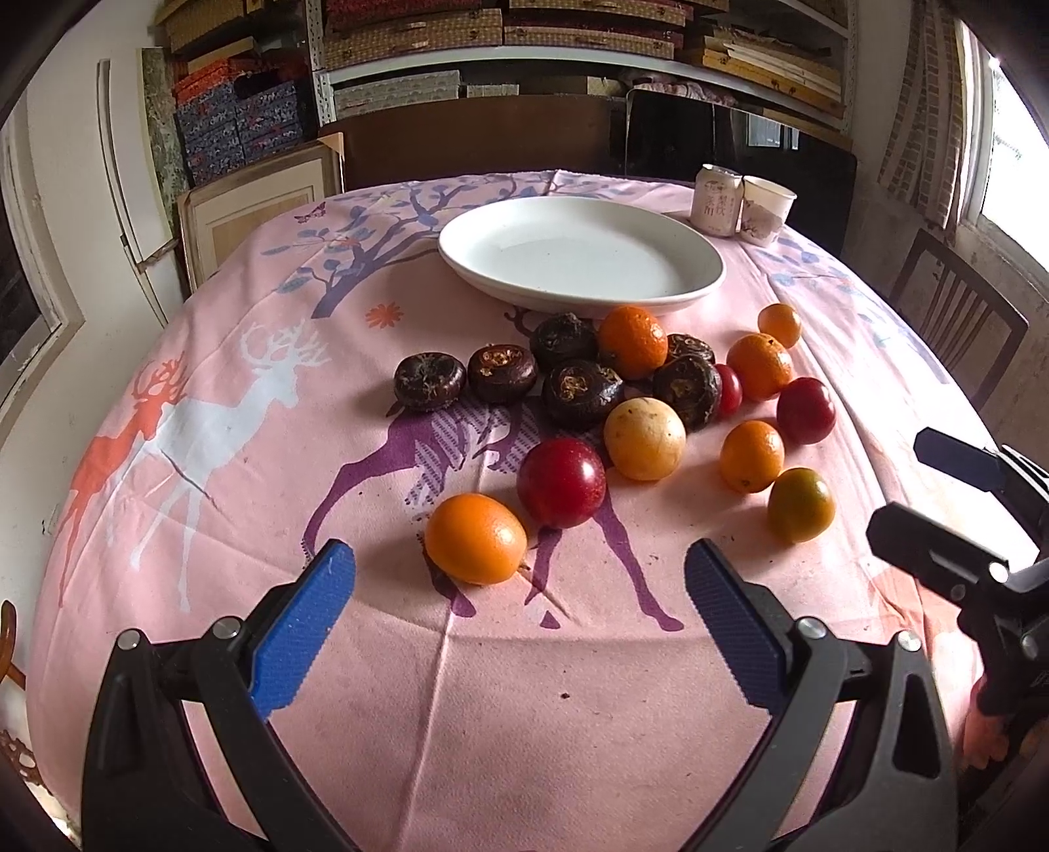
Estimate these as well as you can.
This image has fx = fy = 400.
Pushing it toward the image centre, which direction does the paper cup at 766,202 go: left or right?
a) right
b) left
b)
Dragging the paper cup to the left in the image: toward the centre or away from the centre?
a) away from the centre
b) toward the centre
b)
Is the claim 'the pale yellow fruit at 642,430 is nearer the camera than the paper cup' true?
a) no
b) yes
b)
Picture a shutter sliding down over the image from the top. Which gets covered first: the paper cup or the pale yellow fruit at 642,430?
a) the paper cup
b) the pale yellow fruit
a)
